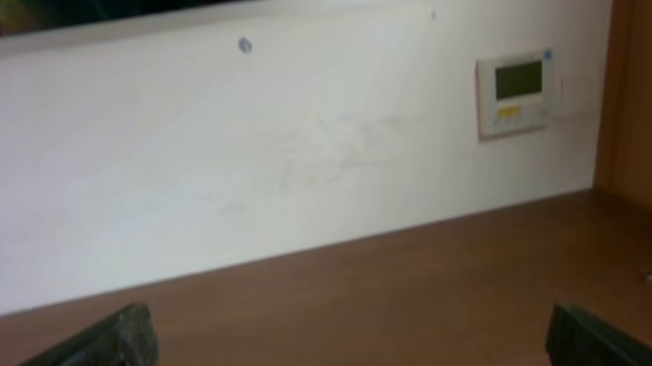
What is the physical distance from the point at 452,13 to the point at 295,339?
50.4 centimetres

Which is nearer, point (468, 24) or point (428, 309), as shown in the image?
point (428, 309)

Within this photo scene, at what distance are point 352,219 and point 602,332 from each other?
0.622 meters

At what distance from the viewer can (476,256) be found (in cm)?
59.2

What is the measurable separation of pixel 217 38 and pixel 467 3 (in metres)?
0.368

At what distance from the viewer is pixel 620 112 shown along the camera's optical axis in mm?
667

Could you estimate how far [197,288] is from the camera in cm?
64.6

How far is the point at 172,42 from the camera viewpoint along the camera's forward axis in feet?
1.875

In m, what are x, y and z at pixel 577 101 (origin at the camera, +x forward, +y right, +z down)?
(0.671, 0.429, -0.139)

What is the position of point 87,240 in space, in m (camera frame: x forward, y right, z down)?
(0.653, -0.361, 0.087)

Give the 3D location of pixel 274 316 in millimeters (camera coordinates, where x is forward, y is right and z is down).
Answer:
(548, -65, 174)

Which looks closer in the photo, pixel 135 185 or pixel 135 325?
pixel 135 325

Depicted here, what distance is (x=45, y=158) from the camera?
0.605m

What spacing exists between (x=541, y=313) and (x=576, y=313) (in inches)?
17.60

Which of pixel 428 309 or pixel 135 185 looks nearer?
pixel 428 309

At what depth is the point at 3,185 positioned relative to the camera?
2.011 feet

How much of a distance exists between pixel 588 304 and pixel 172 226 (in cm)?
58.2

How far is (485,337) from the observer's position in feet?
1.462

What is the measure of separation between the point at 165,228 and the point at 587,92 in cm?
72.8

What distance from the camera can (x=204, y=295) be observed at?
2.057 feet

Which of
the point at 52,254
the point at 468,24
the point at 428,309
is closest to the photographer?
the point at 428,309

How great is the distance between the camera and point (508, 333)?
44.5 cm

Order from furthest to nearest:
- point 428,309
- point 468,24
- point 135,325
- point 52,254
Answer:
point 52,254 > point 468,24 > point 428,309 > point 135,325
